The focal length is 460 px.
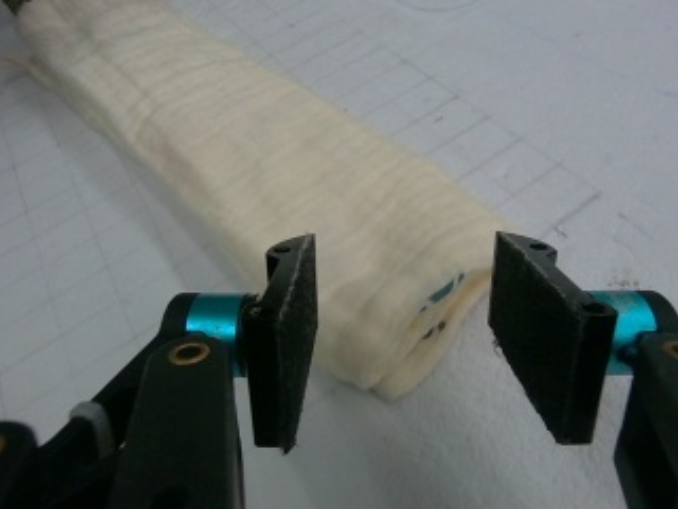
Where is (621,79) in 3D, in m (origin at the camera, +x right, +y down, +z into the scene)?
(0.123, -0.076, 0.194)

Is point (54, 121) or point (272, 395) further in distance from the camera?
point (54, 121)

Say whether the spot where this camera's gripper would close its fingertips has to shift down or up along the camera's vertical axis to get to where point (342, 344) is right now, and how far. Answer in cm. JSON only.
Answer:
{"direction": "down", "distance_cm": 2.1}

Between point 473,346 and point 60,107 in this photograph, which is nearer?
point 473,346

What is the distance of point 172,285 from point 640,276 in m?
0.16

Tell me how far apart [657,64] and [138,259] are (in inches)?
9.32

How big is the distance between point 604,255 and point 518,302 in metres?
0.08

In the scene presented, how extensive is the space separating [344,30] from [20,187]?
18.5cm

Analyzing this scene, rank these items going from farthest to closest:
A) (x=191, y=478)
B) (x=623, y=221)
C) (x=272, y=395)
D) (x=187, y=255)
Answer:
(x=187, y=255) → (x=623, y=221) → (x=272, y=395) → (x=191, y=478)

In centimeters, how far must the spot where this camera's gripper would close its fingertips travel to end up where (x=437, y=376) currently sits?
4.3

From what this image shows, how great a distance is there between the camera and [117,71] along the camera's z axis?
243 millimetres

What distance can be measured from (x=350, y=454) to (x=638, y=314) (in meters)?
0.09

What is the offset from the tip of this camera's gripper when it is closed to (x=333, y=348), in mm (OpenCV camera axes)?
(-15, 22, 28)

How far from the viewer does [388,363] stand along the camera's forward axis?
13.3cm

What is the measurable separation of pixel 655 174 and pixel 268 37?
21.1 cm

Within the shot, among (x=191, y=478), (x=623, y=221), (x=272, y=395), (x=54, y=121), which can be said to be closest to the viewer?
(x=191, y=478)

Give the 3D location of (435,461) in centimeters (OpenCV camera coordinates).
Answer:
(2.6, 5.6, 12.4)

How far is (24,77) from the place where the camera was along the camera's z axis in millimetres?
292

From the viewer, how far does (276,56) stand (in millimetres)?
253

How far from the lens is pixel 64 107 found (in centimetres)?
26.3

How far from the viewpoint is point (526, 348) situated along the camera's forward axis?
3.32 inches

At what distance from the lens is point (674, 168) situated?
0.536 feet

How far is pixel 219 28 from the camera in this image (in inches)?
11.13

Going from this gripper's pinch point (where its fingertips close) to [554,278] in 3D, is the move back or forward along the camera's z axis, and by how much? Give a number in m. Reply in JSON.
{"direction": "back", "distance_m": 0.034}

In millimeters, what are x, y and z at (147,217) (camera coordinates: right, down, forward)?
(-82, -16, 200)

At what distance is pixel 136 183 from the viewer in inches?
8.42

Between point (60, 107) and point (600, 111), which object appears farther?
point (60, 107)
